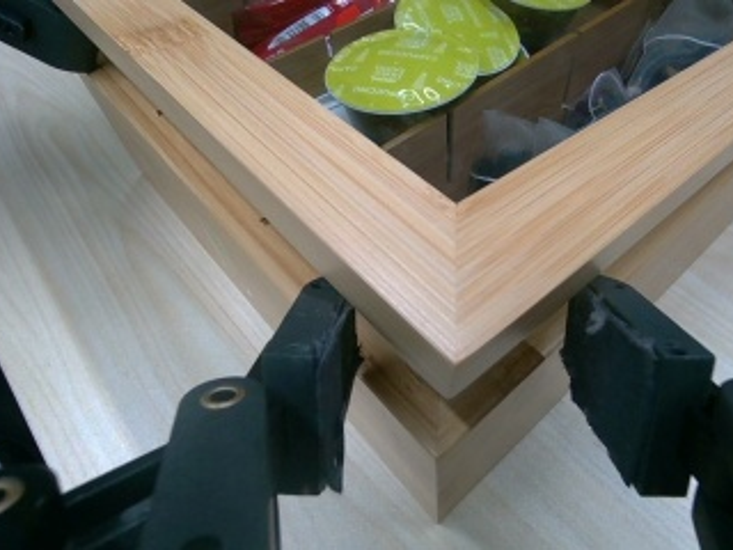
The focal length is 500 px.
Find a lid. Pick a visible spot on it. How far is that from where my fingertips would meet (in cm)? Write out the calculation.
Where the fingertips would meet: at (457, 303), depth ≈ 11.2 cm
Lid: at (399, 72), depth ≈ 16.7 cm
Forward = object depth - fingertip depth = 16.7 - 11.2 = 5.5 cm
Right of the fingertips ≈ -1.5 cm
Down from the fingertips ≈ -7.5 cm
Distance = sqrt(forward^2 + right^2 + down^2) = sqrt(5.5^2 + (-1.5)^2 + (-7.5)^2) = 9.4 cm
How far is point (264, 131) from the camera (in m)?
0.10
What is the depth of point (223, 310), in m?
0.21
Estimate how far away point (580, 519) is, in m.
0.16
